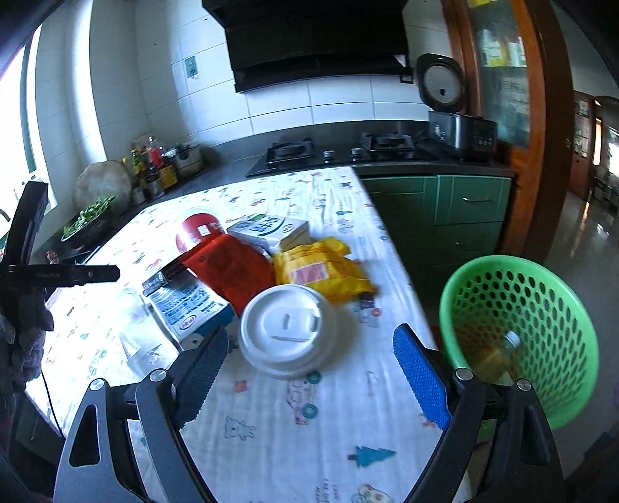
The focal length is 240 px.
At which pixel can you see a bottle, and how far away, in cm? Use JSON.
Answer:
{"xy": [499, 352], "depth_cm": 27.1}

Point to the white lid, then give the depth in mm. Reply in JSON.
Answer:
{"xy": [288, 329], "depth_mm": 198}

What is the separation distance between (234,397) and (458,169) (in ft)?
3.06

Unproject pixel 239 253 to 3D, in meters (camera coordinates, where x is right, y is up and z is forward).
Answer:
(-0.077, 0.012, 0.259)

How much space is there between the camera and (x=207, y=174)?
1.03 m

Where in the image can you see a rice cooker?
(452, 112)

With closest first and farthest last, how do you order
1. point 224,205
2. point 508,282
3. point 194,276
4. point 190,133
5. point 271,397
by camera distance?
1. point 271,397
2. point 194,276
3. point 508,282
4. point 224,205
5. point 190,133

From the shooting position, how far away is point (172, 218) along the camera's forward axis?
1.883 feet

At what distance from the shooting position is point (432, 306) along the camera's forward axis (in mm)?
1122

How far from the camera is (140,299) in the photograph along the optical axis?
0.988 feet

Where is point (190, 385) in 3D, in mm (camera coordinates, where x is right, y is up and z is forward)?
(-43, -44, 70)

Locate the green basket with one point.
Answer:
[534,317]

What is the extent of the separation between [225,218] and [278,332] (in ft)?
1.20

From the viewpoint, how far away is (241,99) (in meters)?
1.00

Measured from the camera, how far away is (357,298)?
0.25 m

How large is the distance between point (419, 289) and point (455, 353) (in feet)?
3.14

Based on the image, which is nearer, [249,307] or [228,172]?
[249,307]

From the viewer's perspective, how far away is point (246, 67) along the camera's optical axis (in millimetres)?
846

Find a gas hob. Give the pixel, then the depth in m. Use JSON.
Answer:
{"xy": [340, 152], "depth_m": 0.941}

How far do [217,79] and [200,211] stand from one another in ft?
3.08

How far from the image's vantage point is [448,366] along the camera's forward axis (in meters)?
0.08

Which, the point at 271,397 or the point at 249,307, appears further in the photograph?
the point at 249,307
